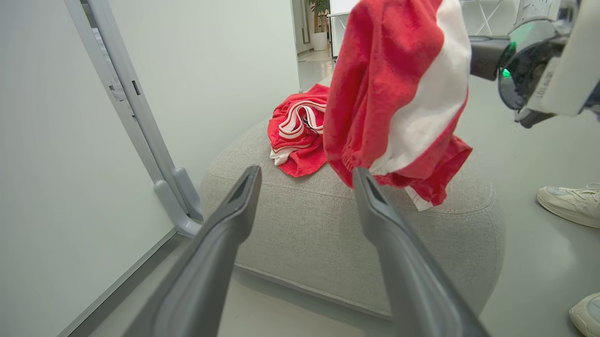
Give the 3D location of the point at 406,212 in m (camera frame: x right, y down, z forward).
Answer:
(0.148, 0.070, 0.319)

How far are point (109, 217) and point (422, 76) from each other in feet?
2.222

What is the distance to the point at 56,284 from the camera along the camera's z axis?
17.11 inches

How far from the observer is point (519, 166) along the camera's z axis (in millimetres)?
899

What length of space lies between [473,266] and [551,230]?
59.1cm

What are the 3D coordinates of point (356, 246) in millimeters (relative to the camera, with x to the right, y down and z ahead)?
(85, 126, 342)

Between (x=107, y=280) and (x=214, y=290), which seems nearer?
(x=214, y=290)

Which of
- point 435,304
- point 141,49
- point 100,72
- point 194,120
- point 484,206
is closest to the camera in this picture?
point 435,304

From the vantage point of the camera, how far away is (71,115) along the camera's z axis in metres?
0.443

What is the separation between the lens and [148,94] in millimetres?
591

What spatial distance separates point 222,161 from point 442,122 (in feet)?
1.364

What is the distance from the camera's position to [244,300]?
0.552 metres

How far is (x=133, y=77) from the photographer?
1.812 ft

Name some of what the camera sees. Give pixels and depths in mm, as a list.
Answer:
- seat [327,220]: 354 mm

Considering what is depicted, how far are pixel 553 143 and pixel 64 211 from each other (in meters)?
1.768

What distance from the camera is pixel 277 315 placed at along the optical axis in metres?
0.515

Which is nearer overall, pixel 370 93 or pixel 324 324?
pixel 370 93

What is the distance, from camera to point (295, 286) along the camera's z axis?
45.6 centimetres
